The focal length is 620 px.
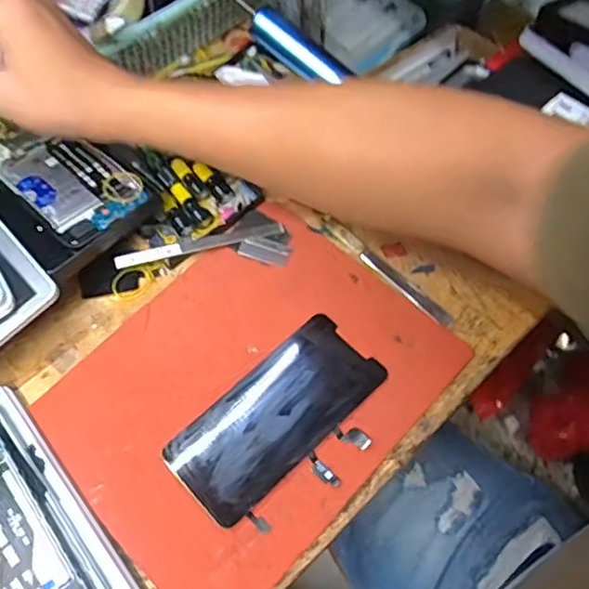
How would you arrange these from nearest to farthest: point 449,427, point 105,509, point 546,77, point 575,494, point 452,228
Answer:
point 452,228, point 105,509, point 546,77, point 449,427, point 575,494

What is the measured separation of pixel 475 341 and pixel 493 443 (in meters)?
0.58

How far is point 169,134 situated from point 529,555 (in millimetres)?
442

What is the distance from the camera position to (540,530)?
53.0cm

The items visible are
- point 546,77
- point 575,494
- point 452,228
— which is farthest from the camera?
point 575,494

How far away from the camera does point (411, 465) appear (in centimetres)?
60.3

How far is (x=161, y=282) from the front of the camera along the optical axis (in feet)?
1.56

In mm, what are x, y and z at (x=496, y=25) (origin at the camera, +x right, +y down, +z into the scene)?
(240, -320, 735)

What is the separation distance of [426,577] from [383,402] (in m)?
0.22

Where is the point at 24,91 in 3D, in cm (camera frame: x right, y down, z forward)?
(-15.8, -11.9, 36.2)

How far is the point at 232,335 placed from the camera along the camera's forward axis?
44.7cm

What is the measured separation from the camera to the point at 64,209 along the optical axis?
1.479ft

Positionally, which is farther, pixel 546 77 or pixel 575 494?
pixel 575 494

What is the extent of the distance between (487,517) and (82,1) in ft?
1.89

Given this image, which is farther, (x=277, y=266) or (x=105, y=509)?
(x=277, y=266)

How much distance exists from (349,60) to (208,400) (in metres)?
0.47

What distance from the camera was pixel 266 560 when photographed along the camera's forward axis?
378 mm

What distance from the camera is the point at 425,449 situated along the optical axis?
614mm

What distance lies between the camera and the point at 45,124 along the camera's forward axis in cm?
37.2

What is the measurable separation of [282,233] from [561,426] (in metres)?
0.57

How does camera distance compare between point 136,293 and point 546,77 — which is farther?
point 546,77

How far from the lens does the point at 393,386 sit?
42.8cm

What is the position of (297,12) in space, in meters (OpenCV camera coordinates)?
(0.003, -0.230, 0.505)
